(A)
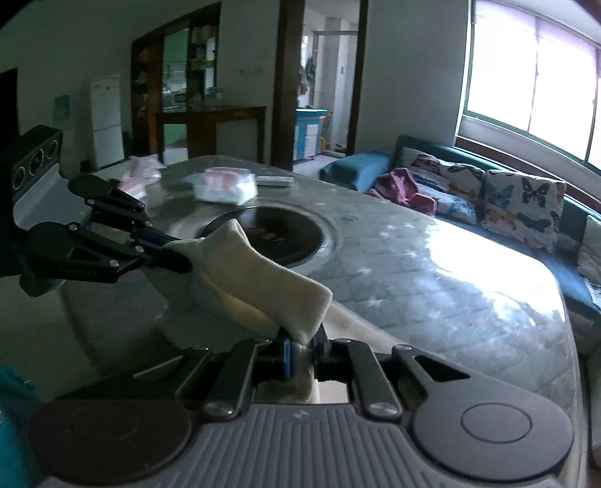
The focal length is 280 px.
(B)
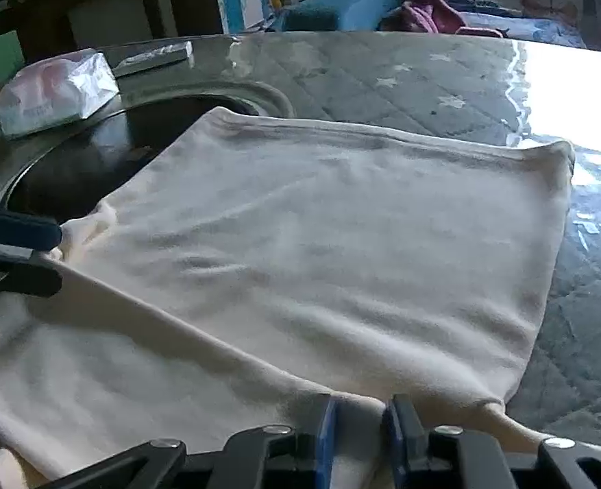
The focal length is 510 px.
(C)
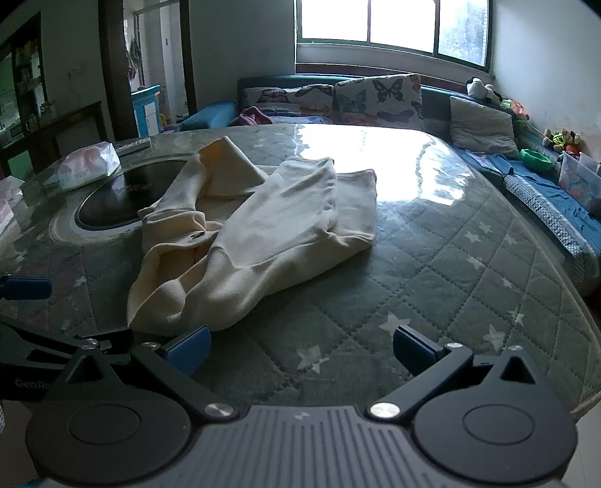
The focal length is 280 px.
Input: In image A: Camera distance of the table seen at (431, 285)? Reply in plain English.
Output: In camera coordinates, the table seen at (431, 285) has a depth of 0.405 m.
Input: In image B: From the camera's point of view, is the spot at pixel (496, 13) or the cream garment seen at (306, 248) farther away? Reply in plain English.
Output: Of the cream garment seen at (306, 248) and the spot at pixel (496, 13), the one sitting further away is the spot at pixel (496, 13).
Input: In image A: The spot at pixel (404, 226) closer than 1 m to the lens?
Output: Yes.
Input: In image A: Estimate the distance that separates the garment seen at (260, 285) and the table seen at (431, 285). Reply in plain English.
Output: From the garment seen at (260, 285) to the table seen at (431, 285) it is 0.340 m.
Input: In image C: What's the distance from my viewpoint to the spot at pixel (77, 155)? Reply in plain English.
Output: In camera coordinates, the spot at pixel (77, 155) has a depth of 0.413 m.
